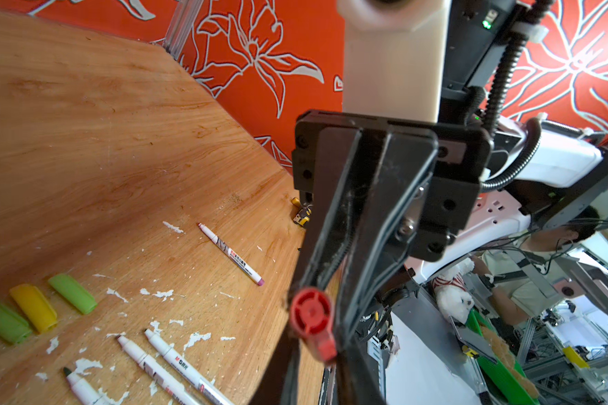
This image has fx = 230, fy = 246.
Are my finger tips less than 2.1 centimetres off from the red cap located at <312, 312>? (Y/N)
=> N.
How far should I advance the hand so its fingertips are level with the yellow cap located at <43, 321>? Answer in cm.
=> 6.8
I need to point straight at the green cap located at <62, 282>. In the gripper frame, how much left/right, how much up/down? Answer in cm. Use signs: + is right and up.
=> (-22.5, -7.2)
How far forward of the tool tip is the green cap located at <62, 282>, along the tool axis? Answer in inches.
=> 3.7
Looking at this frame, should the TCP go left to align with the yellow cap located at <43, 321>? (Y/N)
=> Y.
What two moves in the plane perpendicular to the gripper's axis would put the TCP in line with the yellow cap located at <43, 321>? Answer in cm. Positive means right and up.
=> (-22.0, -8.4)
